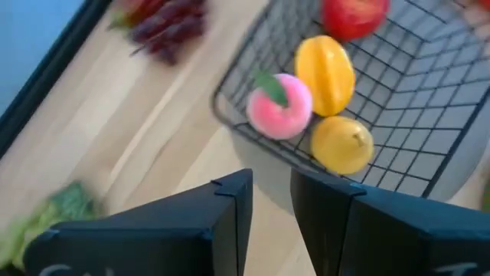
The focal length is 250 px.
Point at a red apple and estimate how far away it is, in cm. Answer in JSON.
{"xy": [352, 15], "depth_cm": 29.5}
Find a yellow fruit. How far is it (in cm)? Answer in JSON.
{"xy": [341, 144], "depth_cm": 28.9}
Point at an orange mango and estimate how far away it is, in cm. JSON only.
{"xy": [325, 75], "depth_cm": 30.1}
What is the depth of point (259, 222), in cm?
35.4
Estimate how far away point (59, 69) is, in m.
0.365
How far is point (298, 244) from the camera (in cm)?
35.0
